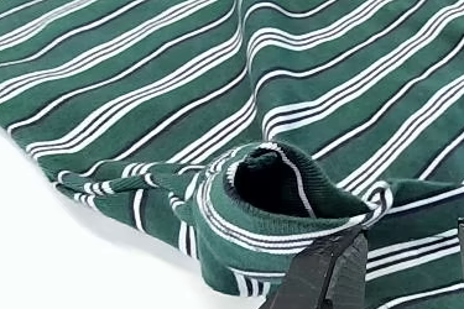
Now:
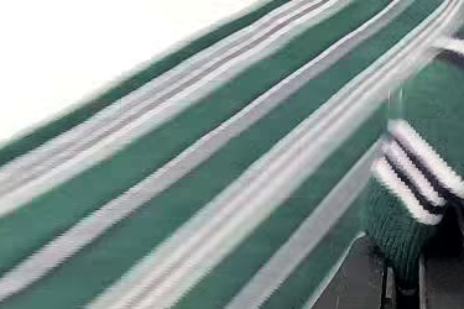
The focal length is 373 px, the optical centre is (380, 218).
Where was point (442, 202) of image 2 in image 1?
moved
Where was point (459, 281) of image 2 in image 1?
on the gripper
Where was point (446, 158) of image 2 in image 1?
moved
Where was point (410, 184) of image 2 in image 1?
moved
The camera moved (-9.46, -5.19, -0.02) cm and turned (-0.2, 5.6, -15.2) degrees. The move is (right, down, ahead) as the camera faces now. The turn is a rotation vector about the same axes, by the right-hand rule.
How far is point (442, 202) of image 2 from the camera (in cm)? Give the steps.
In image 1: it moved, so can't triangulate
Depth by eye ≈ 6.8 cm
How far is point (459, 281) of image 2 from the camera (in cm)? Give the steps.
In image 1: it moves with the camera, so can't triangulate
Depth by eye ≈ 6.5 cm
